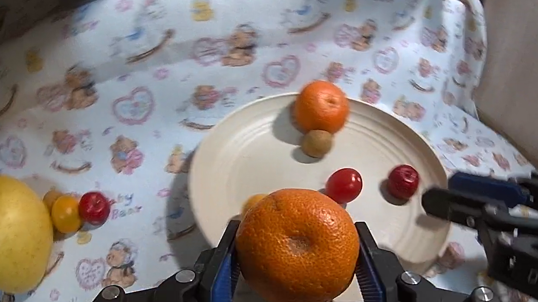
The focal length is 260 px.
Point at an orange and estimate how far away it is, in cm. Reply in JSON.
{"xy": [297, 240], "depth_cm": 8.7}
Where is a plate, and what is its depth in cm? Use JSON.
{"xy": [250, 154], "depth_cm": 21.2}
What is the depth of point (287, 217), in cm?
9.1
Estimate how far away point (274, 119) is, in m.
0.241
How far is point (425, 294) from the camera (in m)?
0.063
